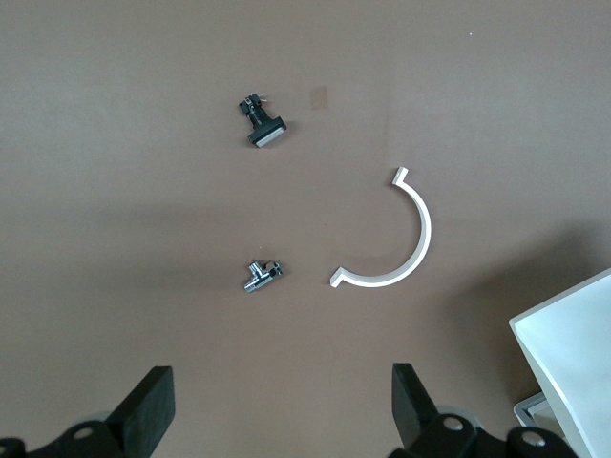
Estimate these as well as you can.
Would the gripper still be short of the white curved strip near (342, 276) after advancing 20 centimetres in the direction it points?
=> Yes.
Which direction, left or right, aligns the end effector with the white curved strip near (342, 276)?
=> Right.
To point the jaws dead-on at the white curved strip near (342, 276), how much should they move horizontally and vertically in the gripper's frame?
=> Right by 5.8 centimetres, down by 3.2 centimetres.
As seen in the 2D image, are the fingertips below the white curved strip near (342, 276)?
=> Yes.
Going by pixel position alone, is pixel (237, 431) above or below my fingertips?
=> Below.
